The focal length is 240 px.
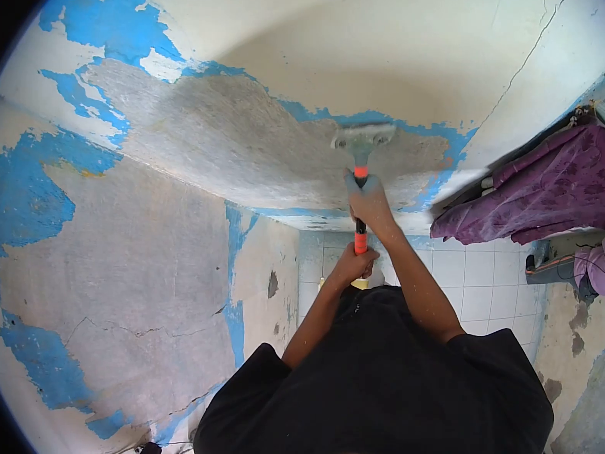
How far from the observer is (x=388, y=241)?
0.36 meters

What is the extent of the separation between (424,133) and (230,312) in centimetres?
98.8

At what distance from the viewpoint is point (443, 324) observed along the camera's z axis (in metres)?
0.34

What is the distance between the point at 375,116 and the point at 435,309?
1.094 ft

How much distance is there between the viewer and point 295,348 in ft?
1.40

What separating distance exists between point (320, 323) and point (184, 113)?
45.7 centimetres

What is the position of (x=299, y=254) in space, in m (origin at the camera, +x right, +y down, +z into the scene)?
(-0.023, 0.226, 1.942)

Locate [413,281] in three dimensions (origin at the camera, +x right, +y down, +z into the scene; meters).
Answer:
(0.183, 0.091, 0.356)

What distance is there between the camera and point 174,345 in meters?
0.62

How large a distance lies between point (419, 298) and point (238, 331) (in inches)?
35.98

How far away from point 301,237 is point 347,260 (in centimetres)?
143.2

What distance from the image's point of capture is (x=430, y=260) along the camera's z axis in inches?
67.48

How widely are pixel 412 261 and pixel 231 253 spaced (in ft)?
2.71

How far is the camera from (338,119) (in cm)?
33.4

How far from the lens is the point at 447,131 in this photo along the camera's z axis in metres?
0.30

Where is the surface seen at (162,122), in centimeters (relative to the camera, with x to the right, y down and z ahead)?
(-25.5, -18.6, 33.9)

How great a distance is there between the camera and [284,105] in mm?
309

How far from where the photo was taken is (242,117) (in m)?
0.35
